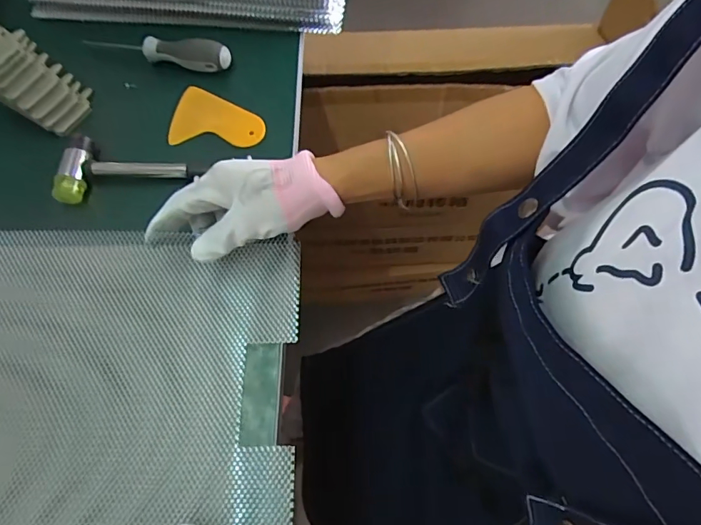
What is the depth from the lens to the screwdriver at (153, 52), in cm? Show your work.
Edge pixels: (83, 43), (232, 58)
Real size across the view ≈ 14.9 cm
Apparent size = √((232 - 83)² + (58 - 43)²) = 150 px
Focal length ≈ 460 px
Distance from the camera = focal length · real size / apparent size = 460 · 14.9 / 150 = 45.7 cm
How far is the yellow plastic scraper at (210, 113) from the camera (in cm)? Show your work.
Edge pixels: (170, 123), (266, 127)
Real size across the view ≈ 9.3 cm
Apparent size = √((266 - 170)² + (127 - 123)²) = 96 px
Distance from the camera = focal length · real size / apparent size = 460 · 9.3 / 96 = 44.6 cm
